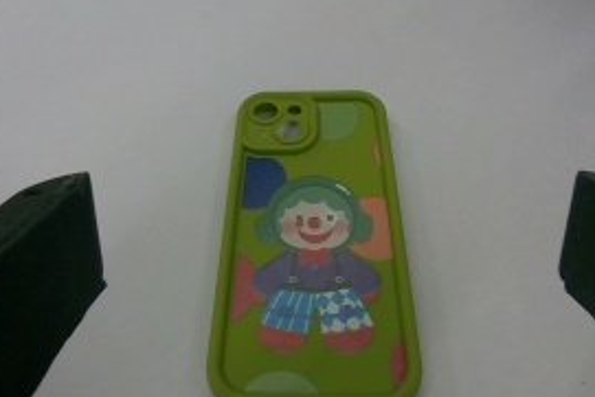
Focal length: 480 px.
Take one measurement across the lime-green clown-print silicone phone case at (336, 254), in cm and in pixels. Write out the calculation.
Real size ≈ 7.4 cm
Opposite edges: (222, 254), (405, 254)
Apparent size = 405 - 222 = 183 px
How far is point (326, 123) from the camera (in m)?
0.243
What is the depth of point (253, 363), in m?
0.170
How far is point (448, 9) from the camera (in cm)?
32.9
